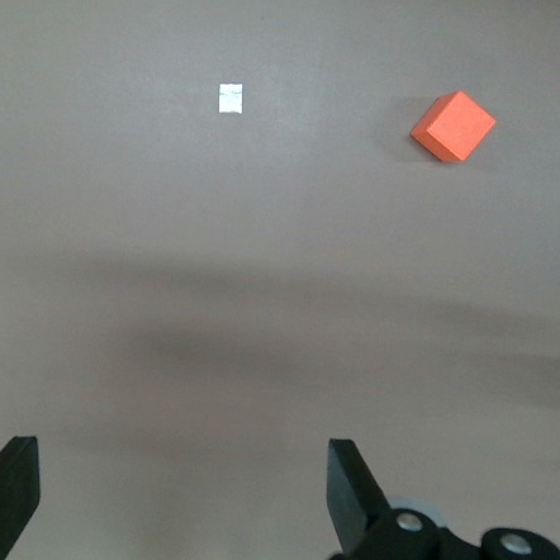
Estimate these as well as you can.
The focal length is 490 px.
The move that takes the tool tip to the orange-red cube, in its own frame, is 24.2 cm right, 16.9 cm up and 32.4 cm forward.
